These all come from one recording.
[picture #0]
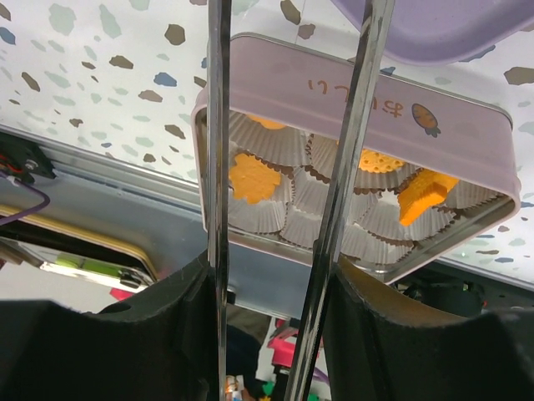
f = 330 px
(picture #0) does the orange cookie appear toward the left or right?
Right.
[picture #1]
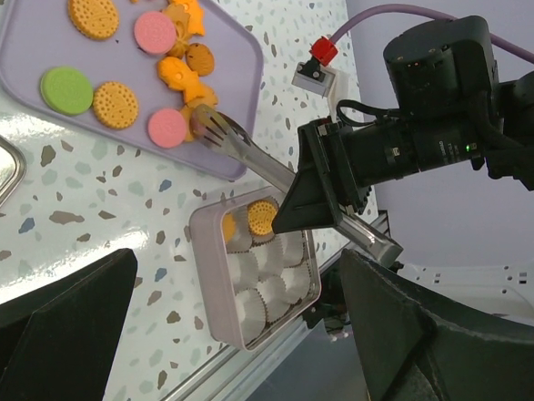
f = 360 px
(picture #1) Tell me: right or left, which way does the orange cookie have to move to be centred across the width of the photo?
Right.
